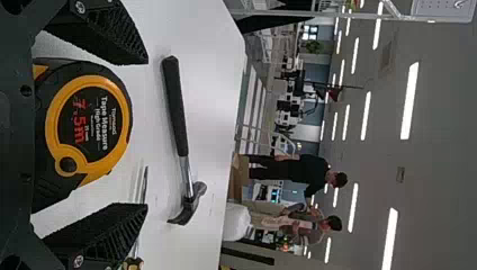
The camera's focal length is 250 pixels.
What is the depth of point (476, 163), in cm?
243.4
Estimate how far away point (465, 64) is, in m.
2.83
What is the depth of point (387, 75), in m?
5.23
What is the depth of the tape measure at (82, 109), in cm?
14.8
